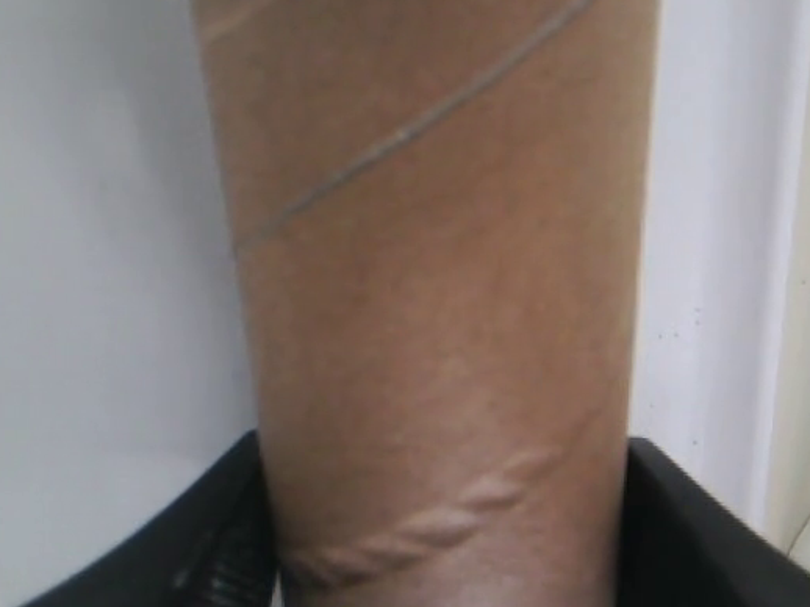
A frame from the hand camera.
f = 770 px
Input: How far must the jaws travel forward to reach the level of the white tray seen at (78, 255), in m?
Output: 0.007 metres
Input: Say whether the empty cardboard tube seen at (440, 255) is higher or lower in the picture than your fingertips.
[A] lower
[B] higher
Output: B
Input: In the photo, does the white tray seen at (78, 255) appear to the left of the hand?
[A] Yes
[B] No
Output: A
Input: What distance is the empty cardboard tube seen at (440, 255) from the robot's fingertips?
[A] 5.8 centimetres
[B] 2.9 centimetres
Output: A
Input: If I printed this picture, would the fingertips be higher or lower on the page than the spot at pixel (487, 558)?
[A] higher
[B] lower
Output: A
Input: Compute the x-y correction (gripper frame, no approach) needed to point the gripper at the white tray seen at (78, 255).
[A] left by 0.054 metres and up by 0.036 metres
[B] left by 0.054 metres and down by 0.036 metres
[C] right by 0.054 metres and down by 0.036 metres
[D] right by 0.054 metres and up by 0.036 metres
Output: A
